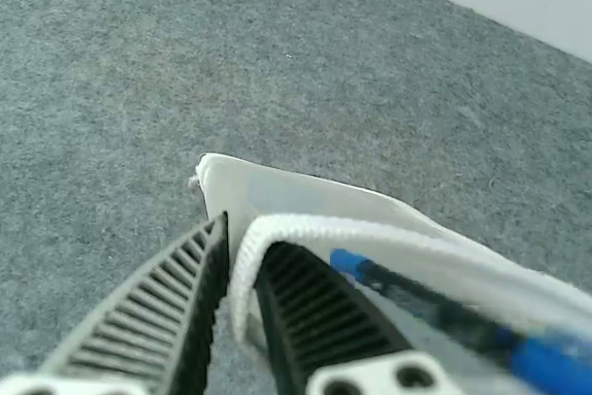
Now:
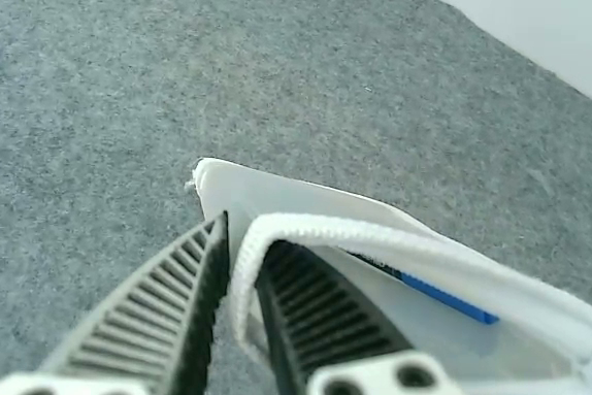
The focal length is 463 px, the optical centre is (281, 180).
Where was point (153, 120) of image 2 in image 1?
[71, 125]
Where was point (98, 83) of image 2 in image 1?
[6, 97]
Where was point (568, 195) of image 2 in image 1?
[499, 125]
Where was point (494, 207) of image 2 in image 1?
[429, 151]
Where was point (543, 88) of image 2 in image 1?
[462, 25]
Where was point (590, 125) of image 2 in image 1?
[512, 53]
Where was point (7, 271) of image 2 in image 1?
out of view
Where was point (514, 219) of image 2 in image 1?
[449, 158]
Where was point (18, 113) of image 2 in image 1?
out of view
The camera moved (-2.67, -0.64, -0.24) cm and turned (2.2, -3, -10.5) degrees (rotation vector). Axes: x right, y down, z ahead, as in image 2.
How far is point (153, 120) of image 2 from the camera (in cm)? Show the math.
In image 1: (71, 125)
Lens distortion: small
With the camera's turn undone = (71, 125) rotated by (-2.2, 3, 10.5) degrees = (112, 110)
Shift in x = 112 − 153 = -41 px
Pixels from centre = 112 − 281 = -169 px
Depth = (focal length × move right − pixels from centre × move ahead) ÷ shift = (463 × (-2.67) − (-169) × (-0.24)) ÷ (-41) = (-1236.21 − 40.56) ÷ (-41) = -1276.77 ÷ (-41) = 31.1 cm
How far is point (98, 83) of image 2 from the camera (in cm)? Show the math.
In image 1: (6, 97)
Lens distortion: small
With the camera's turn undone = (6, 97) rotated by (-2.2, 3, 10.5) degrees = (57, 72)
Shift in x = 57 − 98 = -41 px
Pixels from centre = 57 − 281 = -224 px
Depth = (focal length × move right − pixels from centre × move ahead) ÷ shift = (463 × (-2.67) − (-224) × (-0.24)) ÷ (-41) = (-1236.21 − 53.76) ÷ (-41) = -1289.97 ÷ (-41) = 31.5 cm
